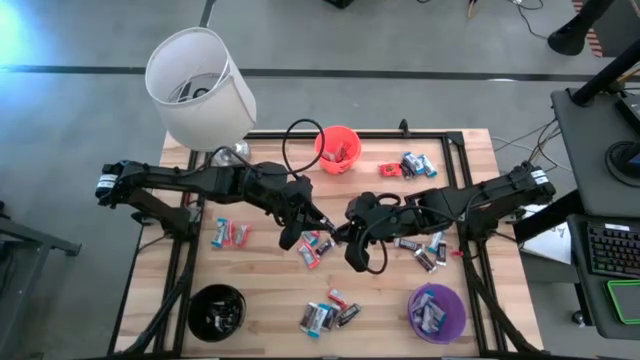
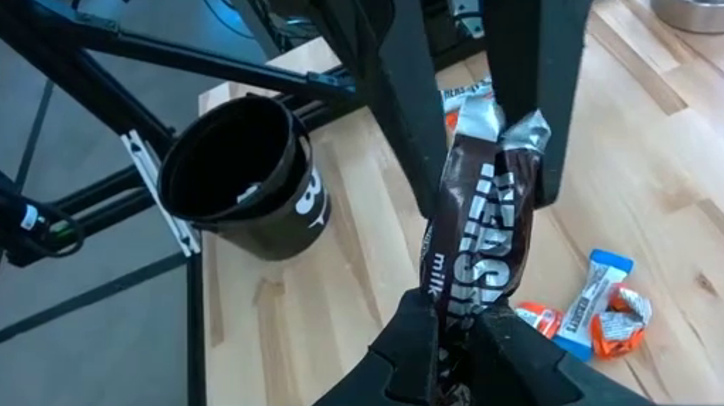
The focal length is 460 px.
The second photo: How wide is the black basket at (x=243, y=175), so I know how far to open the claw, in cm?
~16.4 centimeters
